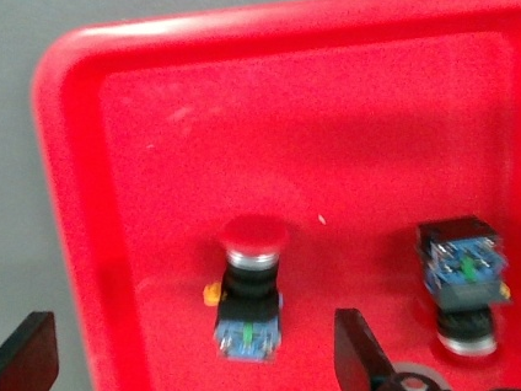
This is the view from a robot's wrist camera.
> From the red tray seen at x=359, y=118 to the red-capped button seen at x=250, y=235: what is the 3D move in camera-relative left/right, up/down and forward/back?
Left 58mm, then down 63mm, then forward 6mm
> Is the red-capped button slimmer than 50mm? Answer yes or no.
Yes
